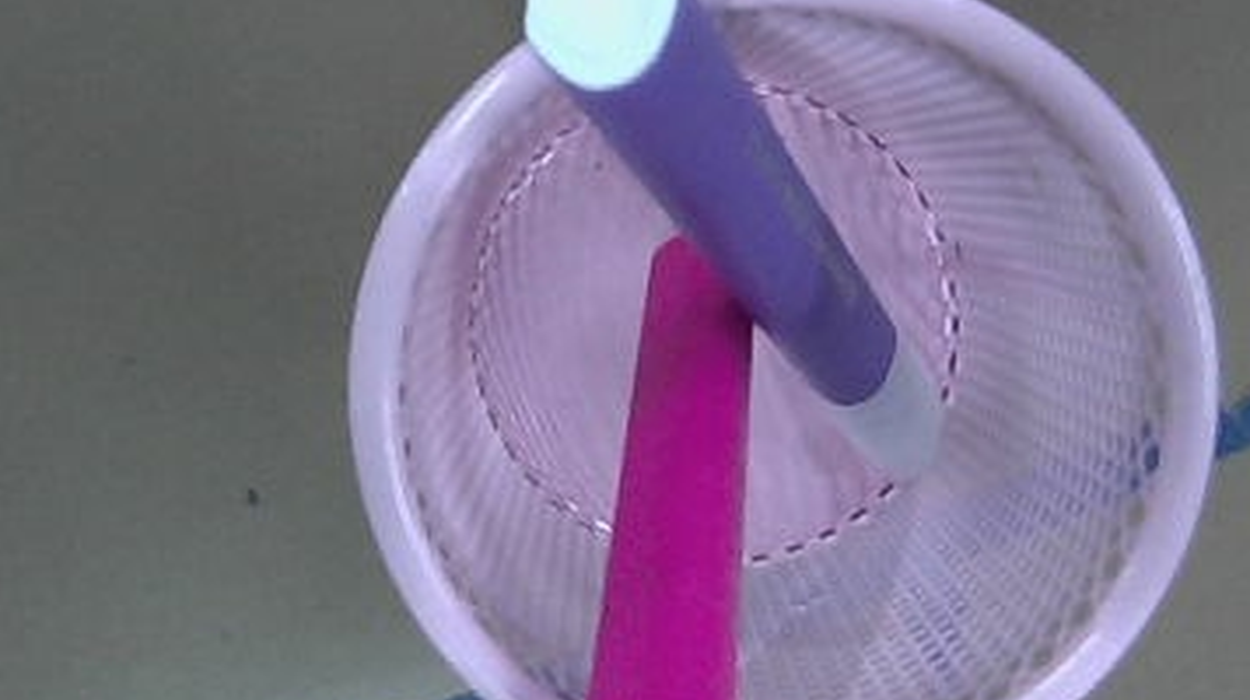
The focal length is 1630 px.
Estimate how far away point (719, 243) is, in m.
0.178
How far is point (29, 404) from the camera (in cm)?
27.3
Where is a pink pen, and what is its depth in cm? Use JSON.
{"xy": [663, 666], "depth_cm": 16.1}
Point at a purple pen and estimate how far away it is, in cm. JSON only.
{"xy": [617, 26], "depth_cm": 14.2}
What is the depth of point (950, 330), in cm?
25.9
